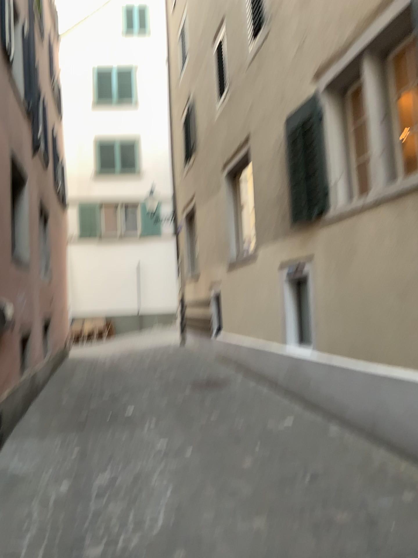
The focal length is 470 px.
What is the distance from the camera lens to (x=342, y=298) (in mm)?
4996

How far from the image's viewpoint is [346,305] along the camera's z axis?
492cm

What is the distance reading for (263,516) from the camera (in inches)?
120

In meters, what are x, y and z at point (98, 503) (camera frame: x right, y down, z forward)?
(-0.81, 1.64, 3.38)

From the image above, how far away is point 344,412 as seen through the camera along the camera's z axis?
4887mm

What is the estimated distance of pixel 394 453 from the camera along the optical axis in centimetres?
403

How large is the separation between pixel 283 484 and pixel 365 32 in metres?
4.00

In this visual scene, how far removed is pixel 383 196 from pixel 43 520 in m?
3.79

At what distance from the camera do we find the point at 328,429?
187 inches

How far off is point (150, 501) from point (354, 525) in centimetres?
141

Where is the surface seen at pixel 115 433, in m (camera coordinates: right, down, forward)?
(-1.00, 1.66, 4.95)

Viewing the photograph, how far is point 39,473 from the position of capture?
396cm

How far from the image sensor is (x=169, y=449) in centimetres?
442

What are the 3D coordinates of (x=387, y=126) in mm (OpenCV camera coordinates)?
(1713, -1454, 4504)

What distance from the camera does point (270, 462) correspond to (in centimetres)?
395
